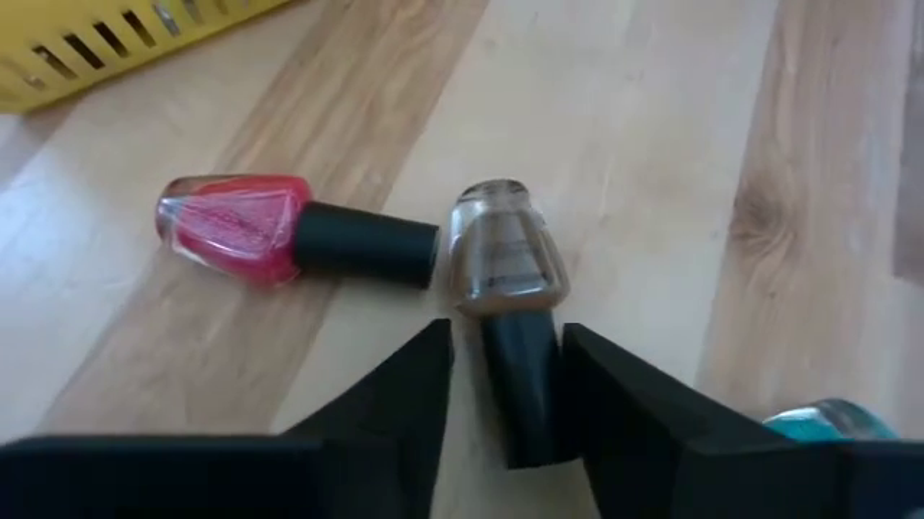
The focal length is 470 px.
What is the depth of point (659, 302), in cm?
11.5
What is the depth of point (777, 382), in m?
0.109
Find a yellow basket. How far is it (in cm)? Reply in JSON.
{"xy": [72, 41], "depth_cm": 12.1}
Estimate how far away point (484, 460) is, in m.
0.102
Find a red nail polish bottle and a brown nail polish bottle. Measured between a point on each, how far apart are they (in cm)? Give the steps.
Red nail polish bottle: pixel (241, 222), depth: about 10.2 cm
Brown nail polish bottle: pixel (508, 280), depth: about 10.0 cm
Difference in the image plane: about 6.0 cm
Depth difference = 10.2 - 10.0 = 0.2 cm
Distance = sqrt(difference in the image plane^2 + depth difference^2) = sqrt(6.0^2 + 0.2^2) = 6.0 cm
